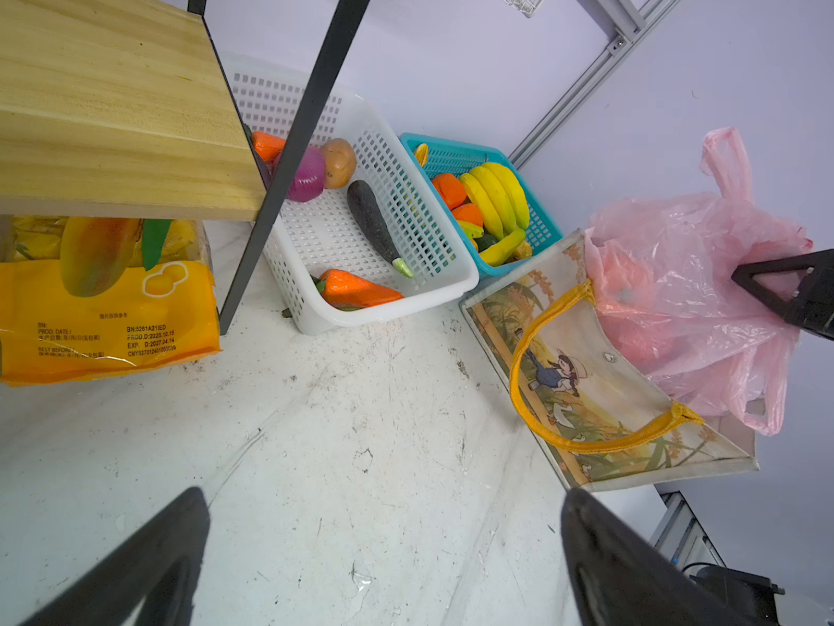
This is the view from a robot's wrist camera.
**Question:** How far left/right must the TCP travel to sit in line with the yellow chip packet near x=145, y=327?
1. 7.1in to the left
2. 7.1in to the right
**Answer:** 1. 7.1in to the left

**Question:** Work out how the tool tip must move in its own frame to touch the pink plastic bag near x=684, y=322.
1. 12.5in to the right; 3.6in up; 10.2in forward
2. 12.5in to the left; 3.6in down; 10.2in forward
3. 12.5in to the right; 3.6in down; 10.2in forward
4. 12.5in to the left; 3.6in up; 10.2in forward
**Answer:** 3. 12.5in to the right; 3.6in down; 10.2in forward

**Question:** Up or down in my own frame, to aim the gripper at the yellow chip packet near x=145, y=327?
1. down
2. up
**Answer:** 1. down

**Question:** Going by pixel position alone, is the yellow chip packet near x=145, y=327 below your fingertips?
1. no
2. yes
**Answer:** 1. no

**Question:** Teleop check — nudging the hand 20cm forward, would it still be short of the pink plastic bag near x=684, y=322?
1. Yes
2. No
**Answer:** 1. Yes

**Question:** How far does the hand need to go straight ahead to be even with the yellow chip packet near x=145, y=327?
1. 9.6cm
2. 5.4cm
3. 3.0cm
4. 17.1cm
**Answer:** 4. 17.1cm

